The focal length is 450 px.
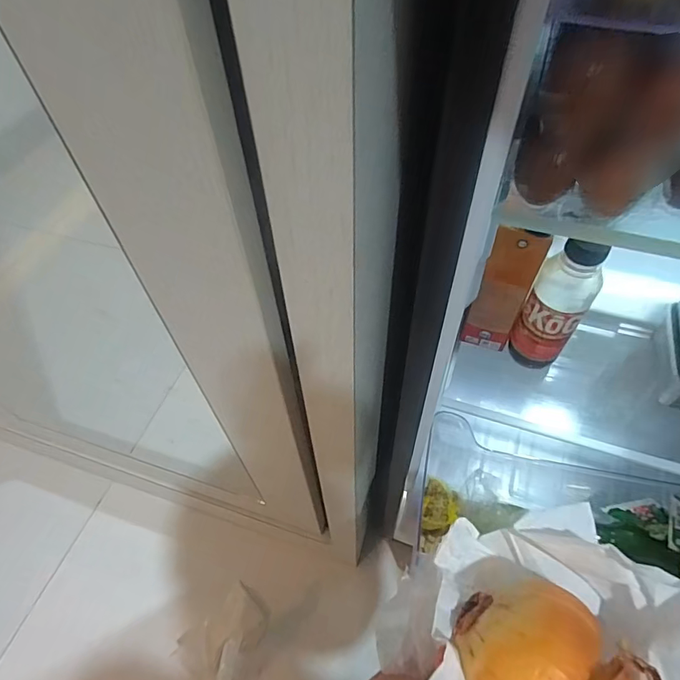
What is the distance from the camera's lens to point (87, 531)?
2.623ft

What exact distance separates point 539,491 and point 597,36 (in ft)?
2.132

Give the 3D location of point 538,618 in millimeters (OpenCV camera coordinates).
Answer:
(91, 128, 205)

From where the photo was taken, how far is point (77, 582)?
0.792 metres

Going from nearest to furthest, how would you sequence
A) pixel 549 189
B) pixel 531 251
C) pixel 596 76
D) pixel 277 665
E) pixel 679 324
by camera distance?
1. pixel 596 76
2. pixel 549 189
3. pixel 531 251
4. pixel 679 324
5. pixel 277 665

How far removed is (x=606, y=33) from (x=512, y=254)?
258 millimetres

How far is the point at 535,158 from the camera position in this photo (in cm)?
30.6

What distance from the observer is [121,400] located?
3.434ft

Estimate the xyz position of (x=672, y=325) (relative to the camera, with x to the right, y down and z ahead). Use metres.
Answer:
(0.412, -0.017, 0.556)

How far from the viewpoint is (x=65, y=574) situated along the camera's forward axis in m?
0.770

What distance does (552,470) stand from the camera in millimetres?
736

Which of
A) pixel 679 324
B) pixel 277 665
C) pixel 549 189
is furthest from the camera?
pixel 277 665

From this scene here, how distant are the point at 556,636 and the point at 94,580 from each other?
0.876 meters

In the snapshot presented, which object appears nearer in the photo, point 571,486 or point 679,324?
point 679,324

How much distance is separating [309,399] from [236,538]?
20.65 inches

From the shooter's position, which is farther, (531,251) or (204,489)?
(204,489)

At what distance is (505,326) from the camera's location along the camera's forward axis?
0.570m

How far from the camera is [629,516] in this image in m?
0.625

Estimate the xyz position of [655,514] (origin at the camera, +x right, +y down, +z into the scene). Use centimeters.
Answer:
(42.1, 23.2, 59.8)

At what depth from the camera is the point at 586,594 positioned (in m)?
0.251

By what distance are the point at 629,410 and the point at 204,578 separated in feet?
2.320

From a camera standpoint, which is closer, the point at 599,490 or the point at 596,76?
the point at 596,76

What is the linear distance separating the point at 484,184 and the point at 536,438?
0.670 metres
